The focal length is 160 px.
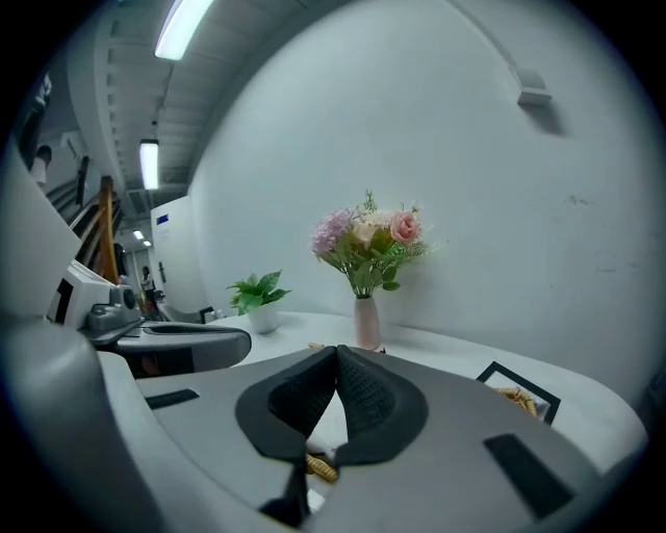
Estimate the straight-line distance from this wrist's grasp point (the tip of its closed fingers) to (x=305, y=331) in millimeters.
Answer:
387

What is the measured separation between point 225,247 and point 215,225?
26.9cm

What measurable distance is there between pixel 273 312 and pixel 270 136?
29.05 inches

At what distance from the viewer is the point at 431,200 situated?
0.307m

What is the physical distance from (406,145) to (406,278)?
0.330 metres

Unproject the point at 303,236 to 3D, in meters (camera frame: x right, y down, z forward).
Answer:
(-0.117, -0.109, 0.547)

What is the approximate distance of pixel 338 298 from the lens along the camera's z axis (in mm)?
513

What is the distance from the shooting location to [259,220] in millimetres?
691

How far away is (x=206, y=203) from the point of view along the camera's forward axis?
1199mm

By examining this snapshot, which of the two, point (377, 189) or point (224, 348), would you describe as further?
point (377, 189)

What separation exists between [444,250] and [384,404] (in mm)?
356

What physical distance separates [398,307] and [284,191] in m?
0.568

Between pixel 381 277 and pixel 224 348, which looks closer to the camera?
pixel 224 348

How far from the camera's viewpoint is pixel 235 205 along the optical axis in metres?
0.820

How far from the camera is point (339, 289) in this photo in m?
0.503

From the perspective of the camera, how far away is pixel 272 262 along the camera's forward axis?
27.09 inches

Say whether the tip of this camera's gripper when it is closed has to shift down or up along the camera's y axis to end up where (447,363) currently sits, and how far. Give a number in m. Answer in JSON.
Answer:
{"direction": "down", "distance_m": 0.145}

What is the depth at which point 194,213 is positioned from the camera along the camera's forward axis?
5.378 ft

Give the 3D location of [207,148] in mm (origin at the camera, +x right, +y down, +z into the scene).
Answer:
(-1298, -1205, 1091)

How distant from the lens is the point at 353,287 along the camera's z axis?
0.336 metres

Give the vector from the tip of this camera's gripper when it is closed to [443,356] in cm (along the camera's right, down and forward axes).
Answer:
(24.0, 14.0, 16.9)

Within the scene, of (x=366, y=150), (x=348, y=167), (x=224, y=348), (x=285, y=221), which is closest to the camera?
(x=224, y=348)

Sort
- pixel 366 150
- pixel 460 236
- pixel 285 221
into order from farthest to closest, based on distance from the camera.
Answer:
pixel 285 221
pixel 366 150
pixel 460 236

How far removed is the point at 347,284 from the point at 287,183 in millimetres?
434

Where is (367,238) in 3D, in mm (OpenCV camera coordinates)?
(52, -47, 254)

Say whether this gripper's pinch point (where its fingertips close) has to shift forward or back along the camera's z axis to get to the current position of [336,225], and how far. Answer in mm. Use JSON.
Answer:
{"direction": "forward", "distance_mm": 131}
